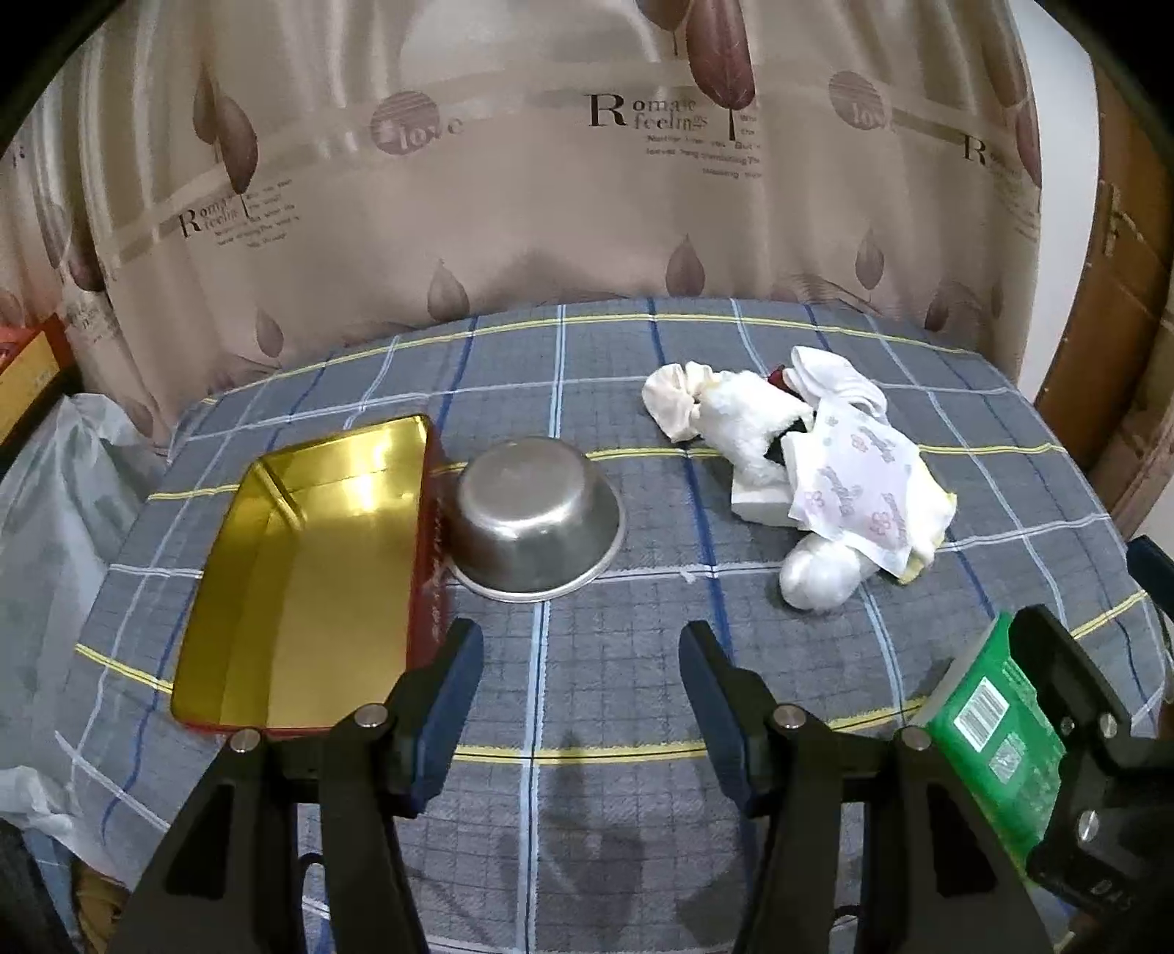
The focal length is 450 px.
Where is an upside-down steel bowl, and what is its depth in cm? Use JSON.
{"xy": [536, 525], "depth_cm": 25.9}
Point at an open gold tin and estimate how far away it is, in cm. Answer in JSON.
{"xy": [309, 580], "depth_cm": 28.6}
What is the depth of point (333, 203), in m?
0.37
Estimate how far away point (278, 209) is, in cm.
35.3
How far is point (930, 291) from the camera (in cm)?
45.7
